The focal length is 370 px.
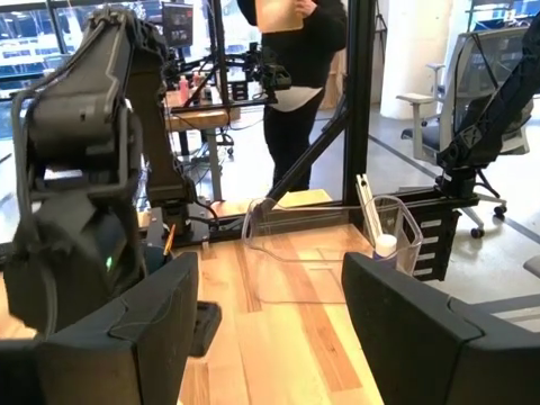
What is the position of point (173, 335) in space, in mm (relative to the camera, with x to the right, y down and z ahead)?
(-21, 29, 77)

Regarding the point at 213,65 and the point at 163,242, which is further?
the point at 213,65

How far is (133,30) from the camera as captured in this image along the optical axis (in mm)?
383

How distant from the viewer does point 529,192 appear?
9.022 ft

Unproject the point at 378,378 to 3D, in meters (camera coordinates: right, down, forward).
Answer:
(0.026, 0.042, 0.088)

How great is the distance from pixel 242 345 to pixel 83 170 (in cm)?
33.5

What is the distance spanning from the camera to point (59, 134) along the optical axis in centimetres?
24.0

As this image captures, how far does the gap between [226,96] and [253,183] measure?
106.1cm

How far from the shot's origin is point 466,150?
759 millimetres

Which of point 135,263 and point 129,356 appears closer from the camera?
point 129,356

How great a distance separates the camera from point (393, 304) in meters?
0.081

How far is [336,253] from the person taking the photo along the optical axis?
2.226 feet

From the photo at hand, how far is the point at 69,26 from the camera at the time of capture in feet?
12.955

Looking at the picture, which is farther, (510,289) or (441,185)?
(510,289)

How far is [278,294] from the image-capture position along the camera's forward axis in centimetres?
58.0

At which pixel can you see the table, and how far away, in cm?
(260,338), 49.8 cm

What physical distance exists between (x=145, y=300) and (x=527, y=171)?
366.4 cm

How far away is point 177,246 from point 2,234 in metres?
2.480
